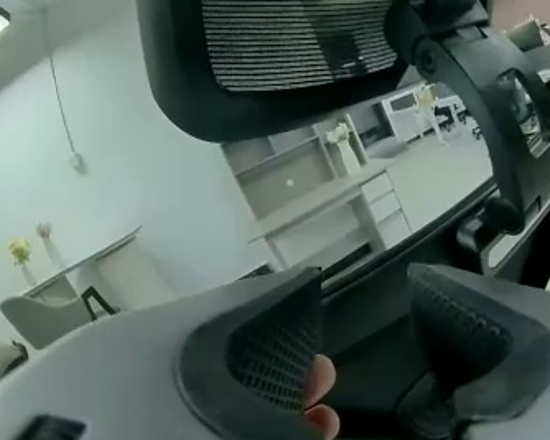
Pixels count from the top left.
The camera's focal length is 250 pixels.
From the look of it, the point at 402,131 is 14.6 feet from the camera.
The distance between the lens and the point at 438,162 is 9.0 feet.
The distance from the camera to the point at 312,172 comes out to 5.8 feet.
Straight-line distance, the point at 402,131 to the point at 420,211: 10.6 feet.
